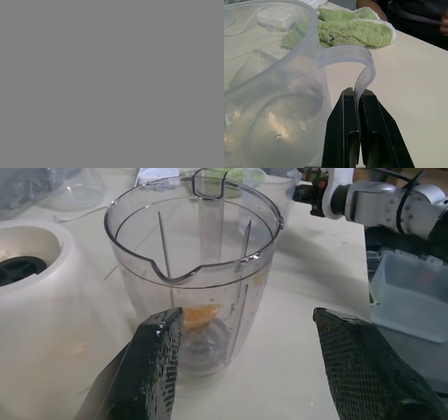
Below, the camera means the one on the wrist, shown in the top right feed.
the green cloth at (358, 27) camera range	245 mm
shallower of point (404, 37) and point (356, 110)	Point (356, 110)
farther from camera (point (356, 89) vs point (337, 14))	Point (337, 14)
